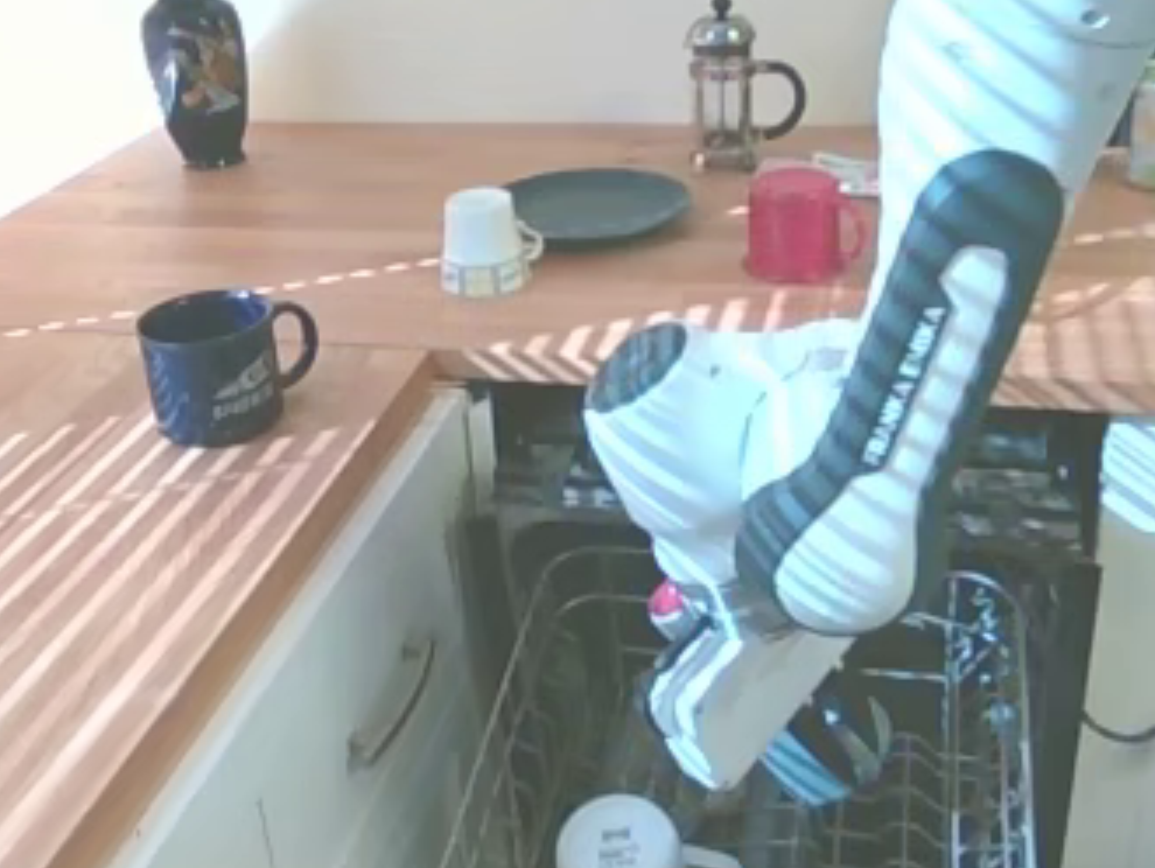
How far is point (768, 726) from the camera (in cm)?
80.8
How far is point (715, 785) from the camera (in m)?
0.792
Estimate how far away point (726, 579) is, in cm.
75.7
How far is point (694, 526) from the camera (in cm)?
73.9
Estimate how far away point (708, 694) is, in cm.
77.8
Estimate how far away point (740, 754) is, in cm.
79.8
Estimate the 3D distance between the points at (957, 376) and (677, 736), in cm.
30.5
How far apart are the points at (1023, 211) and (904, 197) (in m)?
0.050
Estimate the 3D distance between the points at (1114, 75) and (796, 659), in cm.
40.0
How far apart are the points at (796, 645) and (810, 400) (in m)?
0.201
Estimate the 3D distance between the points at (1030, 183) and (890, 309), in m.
0.077
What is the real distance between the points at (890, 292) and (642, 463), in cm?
18.5
